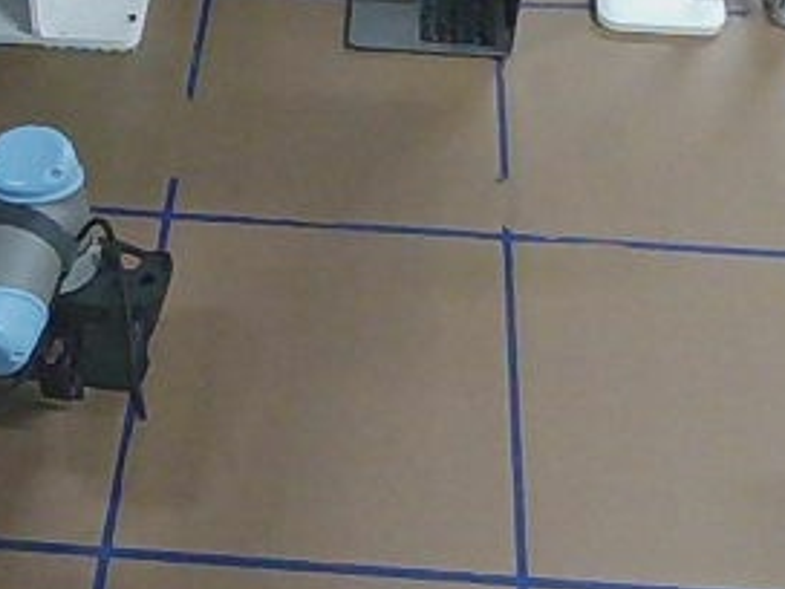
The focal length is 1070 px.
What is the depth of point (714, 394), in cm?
111.9
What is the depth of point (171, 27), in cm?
143.9
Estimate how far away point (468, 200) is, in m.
1.267
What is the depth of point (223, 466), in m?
1.078
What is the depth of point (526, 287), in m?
1.195
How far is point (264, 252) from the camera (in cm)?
122.4
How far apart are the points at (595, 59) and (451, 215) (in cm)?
33.0
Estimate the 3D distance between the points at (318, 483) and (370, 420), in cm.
8.9
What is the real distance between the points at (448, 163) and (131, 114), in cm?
40.3
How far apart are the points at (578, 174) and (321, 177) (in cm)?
31.2
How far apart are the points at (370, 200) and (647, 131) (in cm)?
36.7
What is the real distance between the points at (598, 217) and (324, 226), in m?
0.323
